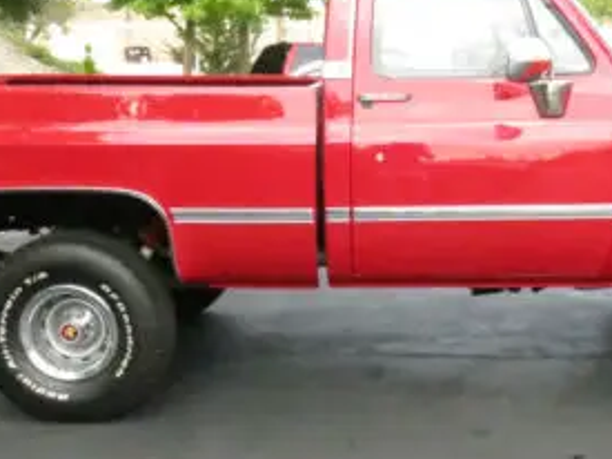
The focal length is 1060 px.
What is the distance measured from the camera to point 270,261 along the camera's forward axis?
189 inches

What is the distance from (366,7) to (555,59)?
2.87 ft

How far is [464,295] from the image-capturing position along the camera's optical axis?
724 centimetres

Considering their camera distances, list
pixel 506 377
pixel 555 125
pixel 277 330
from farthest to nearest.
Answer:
pixel 277 330 > pixel 506 377 > pixel 555 125

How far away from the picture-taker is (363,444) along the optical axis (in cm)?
459

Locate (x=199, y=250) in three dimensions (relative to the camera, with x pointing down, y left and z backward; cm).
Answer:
(9, 47, -478)

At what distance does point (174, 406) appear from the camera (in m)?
5.16

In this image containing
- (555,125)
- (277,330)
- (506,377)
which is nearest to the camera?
(555,125)

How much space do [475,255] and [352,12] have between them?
121 cm

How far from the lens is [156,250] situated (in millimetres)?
5221

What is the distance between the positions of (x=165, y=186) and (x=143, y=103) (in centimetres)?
37

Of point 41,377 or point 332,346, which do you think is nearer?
point 41,377

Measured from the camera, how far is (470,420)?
4827 mm

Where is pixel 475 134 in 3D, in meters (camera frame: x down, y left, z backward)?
(-0.41, -0.74, -4.59)

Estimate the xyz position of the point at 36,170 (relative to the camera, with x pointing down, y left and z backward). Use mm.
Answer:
(-257, 1170, -4741)

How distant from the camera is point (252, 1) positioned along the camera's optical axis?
25.7 meters

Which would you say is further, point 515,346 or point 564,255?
point 515,346

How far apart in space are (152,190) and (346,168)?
855 millimetres

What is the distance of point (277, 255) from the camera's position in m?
4.78

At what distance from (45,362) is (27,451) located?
20.1 inches

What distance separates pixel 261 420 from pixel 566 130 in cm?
190

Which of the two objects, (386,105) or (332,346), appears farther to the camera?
(332,346)

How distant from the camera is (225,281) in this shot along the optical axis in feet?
16.1
